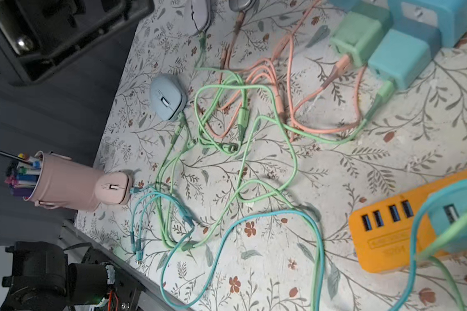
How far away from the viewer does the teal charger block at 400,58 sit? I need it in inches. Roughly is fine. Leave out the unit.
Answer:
9
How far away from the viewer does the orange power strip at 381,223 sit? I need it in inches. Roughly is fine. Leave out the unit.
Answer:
9
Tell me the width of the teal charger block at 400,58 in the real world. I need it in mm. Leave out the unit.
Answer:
42
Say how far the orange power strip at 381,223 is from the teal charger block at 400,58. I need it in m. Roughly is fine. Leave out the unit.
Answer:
0.14
